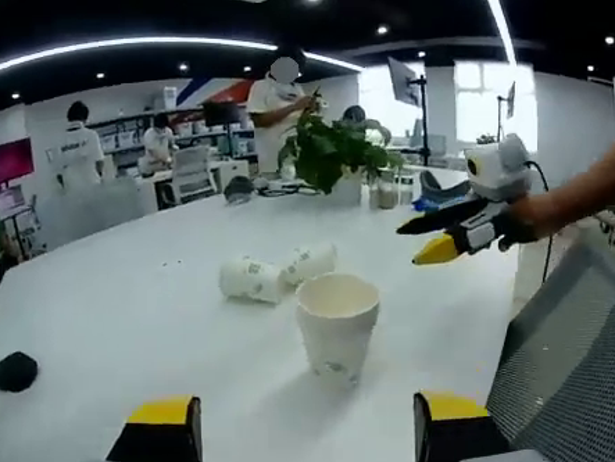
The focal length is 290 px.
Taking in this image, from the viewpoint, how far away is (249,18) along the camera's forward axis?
3344 millimetres

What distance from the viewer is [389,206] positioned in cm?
90.4

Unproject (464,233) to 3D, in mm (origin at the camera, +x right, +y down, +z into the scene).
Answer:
(169, 0, 285)

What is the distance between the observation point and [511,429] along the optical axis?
0.182 m

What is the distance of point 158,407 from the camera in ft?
0.281

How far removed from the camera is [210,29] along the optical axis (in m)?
3.409

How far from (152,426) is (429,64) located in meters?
6.432

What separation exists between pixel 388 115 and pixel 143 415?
6054 mm

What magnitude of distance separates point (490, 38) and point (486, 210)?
209.41 inches

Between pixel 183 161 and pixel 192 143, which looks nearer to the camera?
pixel 183 161

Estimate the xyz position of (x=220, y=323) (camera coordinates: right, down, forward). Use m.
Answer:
(-0.123, 0.128, 0.383)

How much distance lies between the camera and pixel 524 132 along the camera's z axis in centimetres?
386.2

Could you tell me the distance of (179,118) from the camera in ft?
15.660

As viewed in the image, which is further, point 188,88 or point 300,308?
point 188,88

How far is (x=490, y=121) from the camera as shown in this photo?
432.4cm

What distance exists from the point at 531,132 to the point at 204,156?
507.5 cm

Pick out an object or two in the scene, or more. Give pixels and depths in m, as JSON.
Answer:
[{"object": "white table", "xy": [104, 330], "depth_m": 0.360}, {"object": "plant", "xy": [328, 150], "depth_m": 0.821}]
